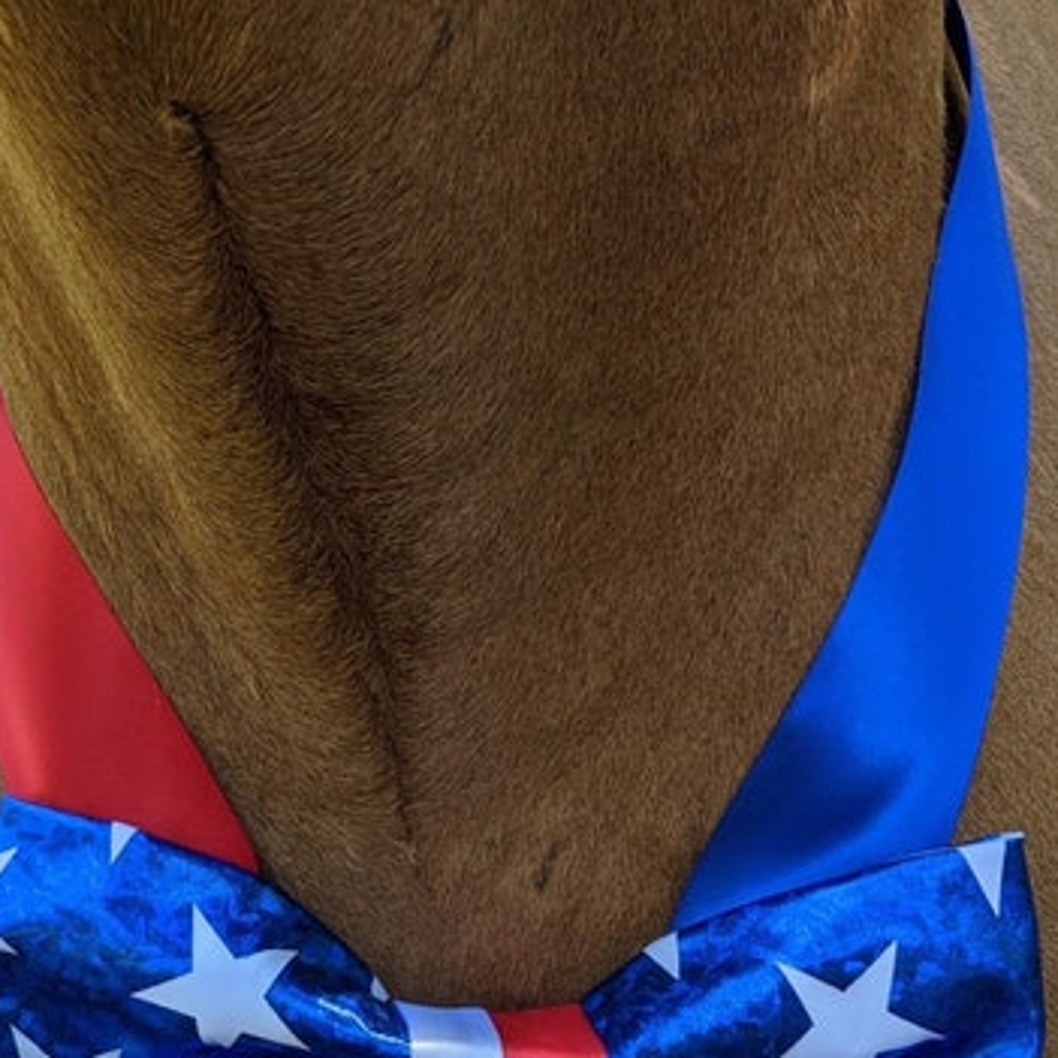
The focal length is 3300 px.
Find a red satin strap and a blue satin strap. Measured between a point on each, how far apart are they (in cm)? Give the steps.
Red satin strap: pixel (55, 634), depth ≈ 113.9 cm
Blue satin strap: pixel (902, 598), depth ≈ 112.6 cm
Offset across the image ≈ 29.1 cm
Depth offset = 113.9 − 112.6 = 1.3 cm
Distance = √(offset across the image² + depth offset²) = √(29.1² + 1.3²) = 29.1 cm
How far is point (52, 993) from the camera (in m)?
1.136
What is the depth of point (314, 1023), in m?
1.090
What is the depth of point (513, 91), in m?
0.984
